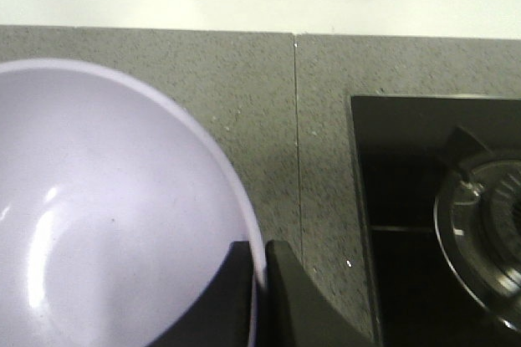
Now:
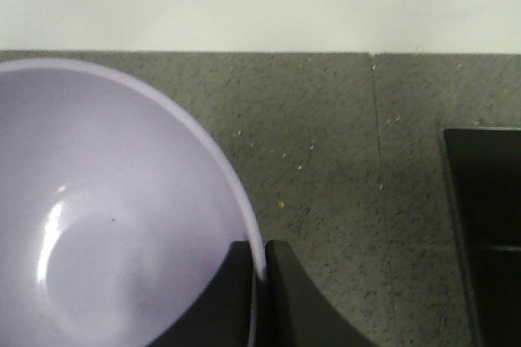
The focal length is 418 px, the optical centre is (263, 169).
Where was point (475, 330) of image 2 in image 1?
[365, 253]
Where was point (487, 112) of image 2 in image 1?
[388, 83]
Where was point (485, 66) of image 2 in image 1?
[388, 46]
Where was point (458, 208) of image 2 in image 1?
[358, 159]
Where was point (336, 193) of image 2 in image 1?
[258, 148]
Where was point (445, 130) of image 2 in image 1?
[352, 97]
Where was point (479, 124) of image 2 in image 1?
[380, 92]
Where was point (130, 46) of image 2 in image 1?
[74, 22]
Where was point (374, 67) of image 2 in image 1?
[296, 45]
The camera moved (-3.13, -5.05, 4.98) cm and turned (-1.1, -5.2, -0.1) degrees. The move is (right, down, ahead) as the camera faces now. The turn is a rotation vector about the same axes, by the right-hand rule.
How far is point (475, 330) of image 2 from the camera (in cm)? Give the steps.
In image 1: (365, 253)
Lens distortion: small
Corrected for the turn = (365, 253) rotated by (1.1, 5.2, 0.1) degrees = (406, 247)
Disparity in y = 247 − 330 = -83 px
Pixels from centre = 247 − 169 = 78 px
Depth = (focal length × move down − pixels from centre × move ahead) ÷ disparity = (418 × (-5.05) − 78 × 4.98) ÷ (-83) = (-2110.9 − 388.44) ÷ (-83) = -2499.34 ÷ (-83) = 30.1 cm
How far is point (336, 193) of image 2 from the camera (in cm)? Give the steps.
In image 1: (258, 148)
Lens distortion: small
Corrected for the turn = (258, 148) rotated by (1.1, 5.2, 0.1) degrees = (296, 140)
Disparity in y = 140 − 193 = -53 px
Pixels from centre = 140 − 169 = -29 px
Depth = (focal length × move down − pixels from centre × move ahead) ÷ disparity = (418 × (-5.05) − (-29) × 4.98) ÷ (-53) = (-2110.9 − (-144.42)) ÷ (-53) = -1966.48 ÷ (-53) = 37.1 cm
